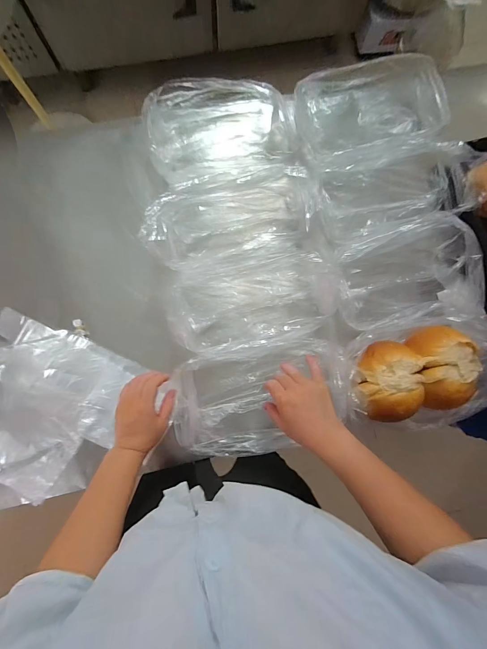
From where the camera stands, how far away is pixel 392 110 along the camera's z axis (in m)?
0.76

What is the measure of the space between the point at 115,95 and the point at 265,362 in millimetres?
1797

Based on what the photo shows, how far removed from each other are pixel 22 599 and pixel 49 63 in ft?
6.41

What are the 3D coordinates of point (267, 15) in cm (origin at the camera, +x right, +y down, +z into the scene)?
(11.6, -147.3, 141.2)

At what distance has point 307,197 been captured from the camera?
2.060ft

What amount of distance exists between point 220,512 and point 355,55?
7.533ft

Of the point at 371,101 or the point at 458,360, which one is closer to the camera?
the point at 458,360

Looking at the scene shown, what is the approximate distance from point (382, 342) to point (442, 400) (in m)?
0.15

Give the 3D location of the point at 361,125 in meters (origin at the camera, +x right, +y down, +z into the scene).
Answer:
(0.291, -0.490, 0.730)

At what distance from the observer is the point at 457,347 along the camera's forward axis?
53.8 cm

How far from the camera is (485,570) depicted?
0.876 feet

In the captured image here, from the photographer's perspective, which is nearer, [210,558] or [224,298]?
[210,558]

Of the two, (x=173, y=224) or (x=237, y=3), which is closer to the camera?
(x=173, y=224)

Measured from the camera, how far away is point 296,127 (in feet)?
2.23

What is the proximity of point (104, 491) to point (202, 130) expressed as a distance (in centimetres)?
77.1

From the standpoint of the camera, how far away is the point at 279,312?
66.5 centimetres

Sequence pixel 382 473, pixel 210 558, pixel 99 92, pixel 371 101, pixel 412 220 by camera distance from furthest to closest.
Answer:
pixel 99 92, pixel 371 101, pixel 412 220, pixel 382 473, pixel 210 558

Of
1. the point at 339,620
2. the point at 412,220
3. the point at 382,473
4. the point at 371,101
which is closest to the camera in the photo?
the point at 339,620

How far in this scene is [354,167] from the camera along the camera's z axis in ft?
2.27

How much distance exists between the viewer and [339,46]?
5.349ft

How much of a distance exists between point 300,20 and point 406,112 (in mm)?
1210

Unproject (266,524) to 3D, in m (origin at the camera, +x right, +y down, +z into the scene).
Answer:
(0.022, 0.193, 0.285)

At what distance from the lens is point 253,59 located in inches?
62.06
